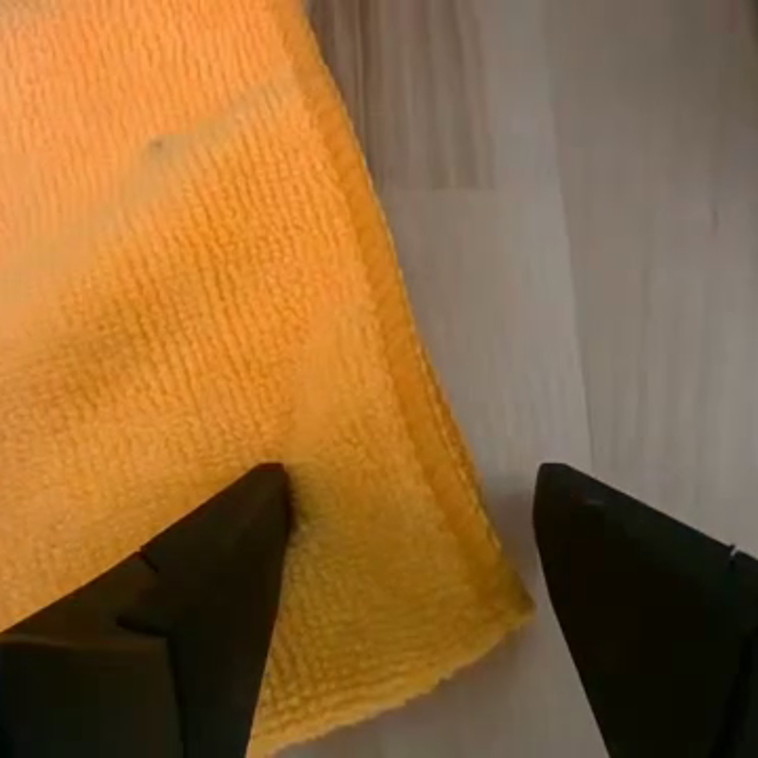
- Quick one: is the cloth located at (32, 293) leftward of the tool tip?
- Yes.
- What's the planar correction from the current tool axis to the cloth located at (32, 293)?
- Move the gripper 6 cm left and 3 cm up.
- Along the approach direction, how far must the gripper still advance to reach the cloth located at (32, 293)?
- Around 1 cm forward.
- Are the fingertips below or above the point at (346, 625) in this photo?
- The fingertips appear above the point at (346, 625) in the photo.
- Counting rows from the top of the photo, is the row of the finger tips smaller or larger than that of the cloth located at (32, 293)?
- The row number is larger for the finger tips.
